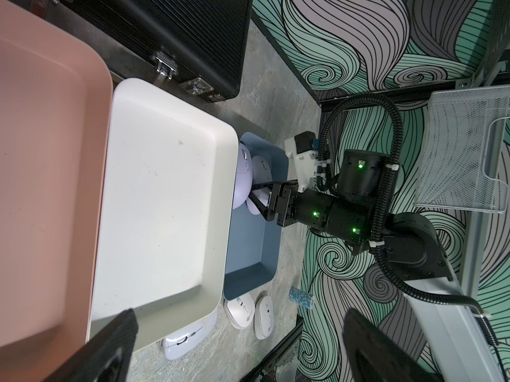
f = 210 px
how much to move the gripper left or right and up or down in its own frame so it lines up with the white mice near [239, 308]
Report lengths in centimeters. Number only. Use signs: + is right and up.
(0.1, -28.4)
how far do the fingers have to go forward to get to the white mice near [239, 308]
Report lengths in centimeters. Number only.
21.6
